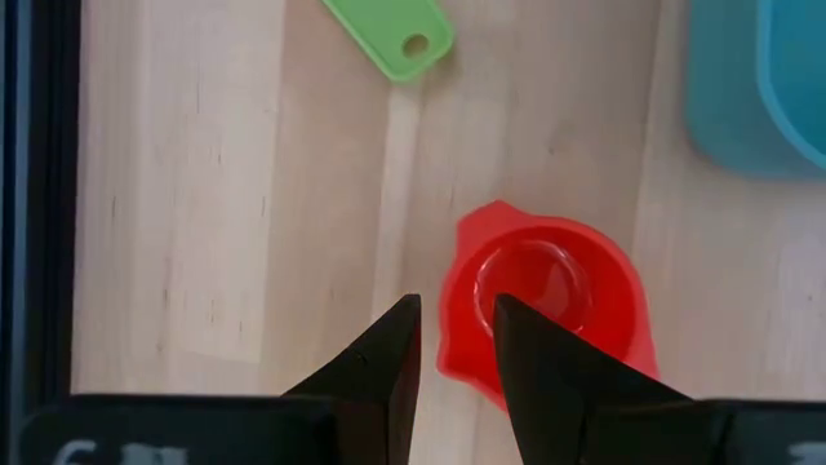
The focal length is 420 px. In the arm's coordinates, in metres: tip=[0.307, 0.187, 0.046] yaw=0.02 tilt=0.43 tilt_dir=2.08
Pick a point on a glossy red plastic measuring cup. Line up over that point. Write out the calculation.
Glossy red plastic measuring cup: at (543, 258)
Where the gripper would land: (470, 293)
Offset right in the picture ≈ 0.026 m
Offset up in the picture ≈ 0.011 m
Picture right, in the arm's axes = (cos(yaw), sin(yaw)) = (cos(0.02), sin(0.02)) = (1.000, 0.020)
Picture up, in the arm's axes = (-sin(yaw), cos(yaw)) = (-0.020, 1.000)
Move = offset right × picture right + offset up × picture up = 0.026 × (1.000, 0.020) + 0.011 × (-0.020, 1.000) = (0.026, 0.012) m
Target = tip + move = (0.307, 0.187) + (0.026, 0.012) = (0.333, 0.199) m
Distance to move = √(0.026² + 0.012²) = 0.029 m
Lined up already (within 0.02 m)? 0.029 ≥ 0.02, so no
